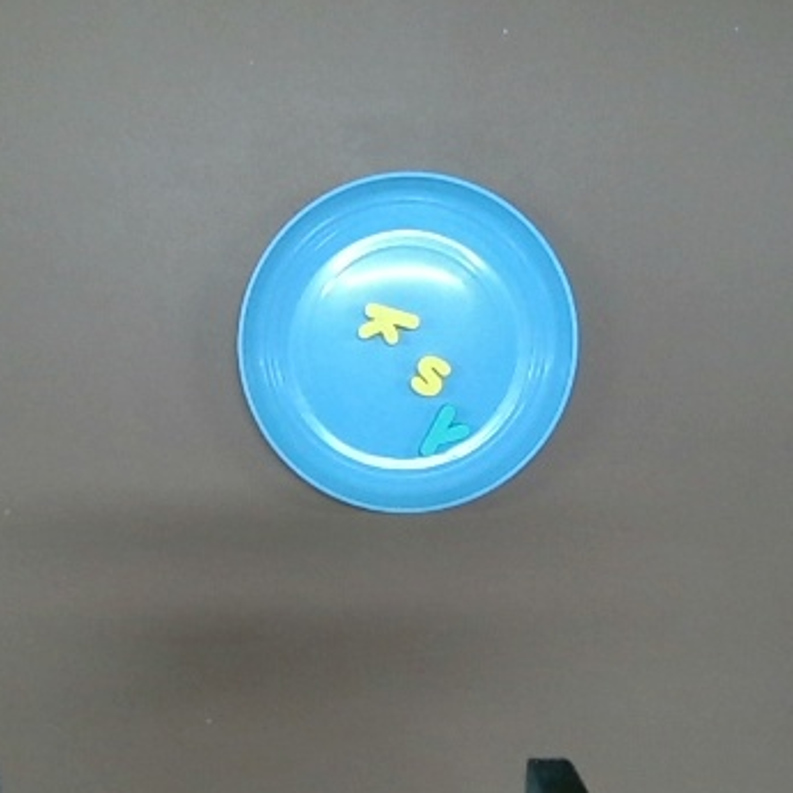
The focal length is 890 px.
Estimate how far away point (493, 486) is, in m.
0.530
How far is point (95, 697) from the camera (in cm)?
56.8
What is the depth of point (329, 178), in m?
0.530
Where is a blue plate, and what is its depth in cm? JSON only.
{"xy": [410, 334], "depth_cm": 53.6}
